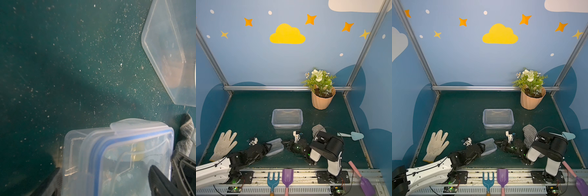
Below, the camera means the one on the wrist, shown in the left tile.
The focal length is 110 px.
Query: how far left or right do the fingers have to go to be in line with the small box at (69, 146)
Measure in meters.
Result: Probably 0.034 meters to the left.
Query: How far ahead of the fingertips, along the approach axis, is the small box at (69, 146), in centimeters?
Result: Still 1.5 centimeters.
